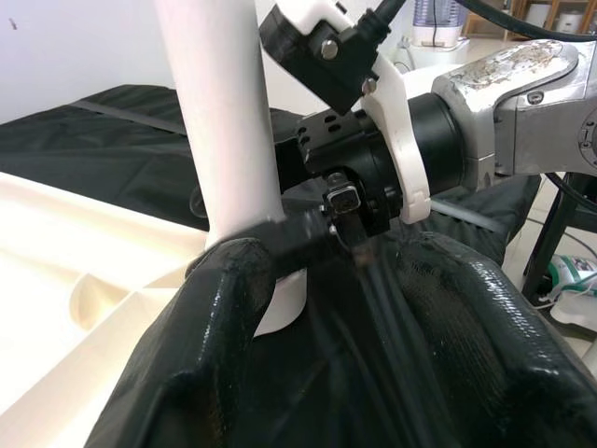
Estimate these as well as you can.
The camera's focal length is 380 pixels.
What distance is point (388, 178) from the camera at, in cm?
16.8 centimeters
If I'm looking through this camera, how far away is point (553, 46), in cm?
16.3 centimeters
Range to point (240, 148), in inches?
6.5 inches
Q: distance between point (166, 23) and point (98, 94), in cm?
53.9 centimeters
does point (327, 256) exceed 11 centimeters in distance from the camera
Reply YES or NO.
YES
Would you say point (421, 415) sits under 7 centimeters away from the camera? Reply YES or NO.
NO
